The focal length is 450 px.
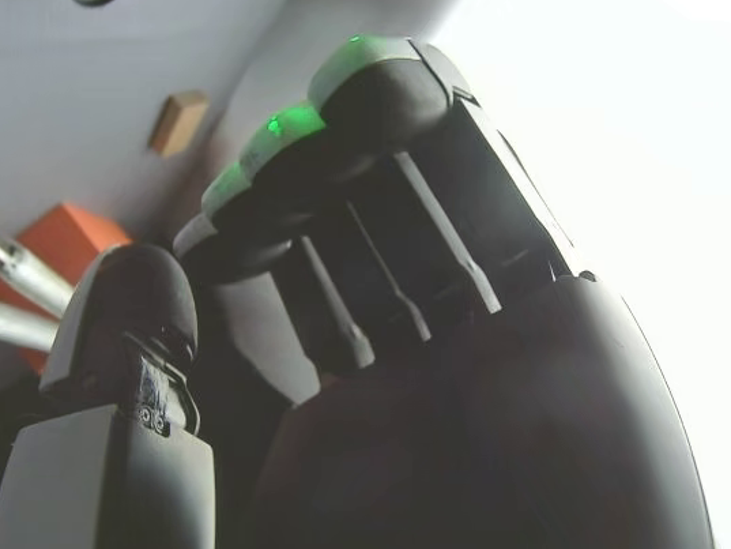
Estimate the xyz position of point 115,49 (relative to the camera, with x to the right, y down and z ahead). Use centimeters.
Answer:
(-17.3, -15.5, 31.3)

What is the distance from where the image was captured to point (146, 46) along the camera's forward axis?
1.104ft

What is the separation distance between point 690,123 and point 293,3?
384 mm

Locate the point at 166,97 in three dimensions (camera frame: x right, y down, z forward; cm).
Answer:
(-18.0, -16.0, 41.2)

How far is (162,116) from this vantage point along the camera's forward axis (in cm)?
43.1

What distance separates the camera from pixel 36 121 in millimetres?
309

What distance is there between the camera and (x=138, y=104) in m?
0.39

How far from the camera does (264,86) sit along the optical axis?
496 mm

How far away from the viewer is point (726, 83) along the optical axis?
366 mm

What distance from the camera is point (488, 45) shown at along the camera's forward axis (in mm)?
422

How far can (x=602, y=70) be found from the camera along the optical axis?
0.40m

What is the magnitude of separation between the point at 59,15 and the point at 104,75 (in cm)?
7.0

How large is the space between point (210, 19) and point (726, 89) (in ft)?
1.42

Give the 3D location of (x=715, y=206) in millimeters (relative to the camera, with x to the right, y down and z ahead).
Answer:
(329, -64, 414)

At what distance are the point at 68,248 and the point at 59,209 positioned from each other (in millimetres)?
37

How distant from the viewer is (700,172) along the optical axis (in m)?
0.41
